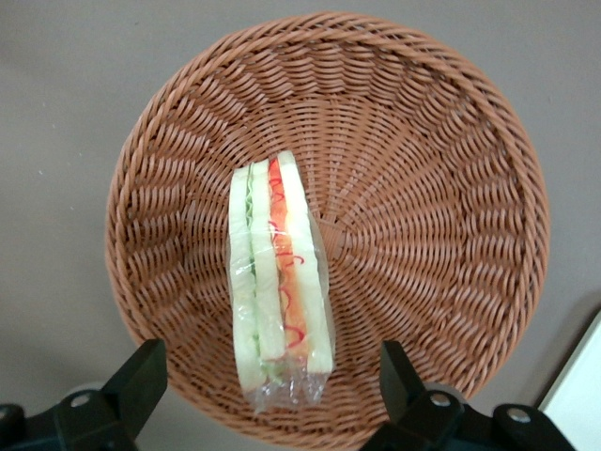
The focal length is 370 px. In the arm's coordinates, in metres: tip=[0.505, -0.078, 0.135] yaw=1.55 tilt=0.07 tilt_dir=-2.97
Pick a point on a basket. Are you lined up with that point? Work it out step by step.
Basket: at (413, 169)
Going straight down, the gripper lands at: (279, 330)
Error right in the image ~ 0.094 m
Error up in the image ~ 0.086 m
Image right, in the arm's axes = (cos(yaw), sin(yaw)) = (cos(1.55), sin(1.55)) = (0.021, 1.000)
Image up, in the arm's axes = (-sin(yaw), cos(yaw)) = (-1.000, 0.021)
Move = error right * image right + error up * image up = 0.094 * (0.021, 1.000) + 0.086 * (-1.000, 0.021) = (-0.084, 0.096) m
New position = tip + move = (0.505, -0.078) + (-0.084, 0.096) = (0.421, 0.018) m
Distance to move = sqrt((-0.084)**2 + 0.096**2) = 0.128 m
Lined up (within 0.02 m)? 0.128 >= 0.02, so no
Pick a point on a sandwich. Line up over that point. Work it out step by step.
Sandwich: at (279, 283)
Going straight down, the gripper lands at: (279, 330)
Error right in the image ~ -0.001 m
Error up in the image ~ 0.020 m
Image right, in the arm's axes = (cos(yaw), sin(yaw)) = (cos(1.55), sin(1.55)) = (0.021, 1.000)
Image up, in the arm's axes = (-sin(yaw), cos(yaw)) = (-1.000, 0.021)
Move = error right * image right + error up * image up = -0.001 * (0.021, 1.000) + 0.020 * (-1.000, 0.021) = (-0.020, -0.001) m
New position = tip + move = (0.505, -0.078) + (-0.020, -0.001) = (0.485, -0.079) m
Distance to move = sqrt((-0.020)**2 + (-0.001)**2) = 0.02002 m
Lined up before moving (within 0.02 m)? 0.02002 >= 0.02, so no
